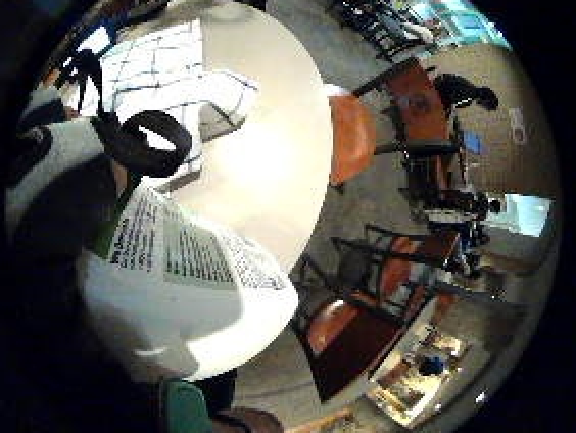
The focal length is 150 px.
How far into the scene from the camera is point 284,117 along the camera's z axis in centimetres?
19.2

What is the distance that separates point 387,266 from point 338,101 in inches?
35.72

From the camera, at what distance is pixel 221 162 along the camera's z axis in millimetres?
170

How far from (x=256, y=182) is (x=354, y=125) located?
656mm

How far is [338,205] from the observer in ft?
3.758

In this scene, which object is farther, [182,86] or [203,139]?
[203,139]

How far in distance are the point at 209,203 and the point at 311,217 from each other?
0.461 ft

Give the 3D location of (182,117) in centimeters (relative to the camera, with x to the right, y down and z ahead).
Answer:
(-9.9, -9.4, 10.9)

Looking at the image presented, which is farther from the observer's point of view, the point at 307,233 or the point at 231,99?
the point at 307,233

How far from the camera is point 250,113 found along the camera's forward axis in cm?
17.5

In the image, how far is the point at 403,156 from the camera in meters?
1.490

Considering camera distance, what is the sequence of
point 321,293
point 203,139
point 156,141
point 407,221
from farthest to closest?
point 407,221
point 321,293
point 203,139
point 156,141

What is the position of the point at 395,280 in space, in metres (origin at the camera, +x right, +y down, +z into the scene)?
(0.705, 0.426, 0.845)

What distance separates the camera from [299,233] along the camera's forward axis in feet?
0.725

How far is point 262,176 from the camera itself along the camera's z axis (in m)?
0.191

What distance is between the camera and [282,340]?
109.7cm

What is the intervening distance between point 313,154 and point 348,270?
118.8cm

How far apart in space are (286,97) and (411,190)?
6.360ft

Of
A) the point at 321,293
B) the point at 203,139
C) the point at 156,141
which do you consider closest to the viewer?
the point at 156,141

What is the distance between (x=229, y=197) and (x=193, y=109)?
0.348 ft

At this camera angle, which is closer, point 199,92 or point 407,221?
point 199,92

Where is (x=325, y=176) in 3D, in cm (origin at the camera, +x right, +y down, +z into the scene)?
(5.8, -6.0, 22.7)

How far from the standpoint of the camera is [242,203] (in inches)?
7.28
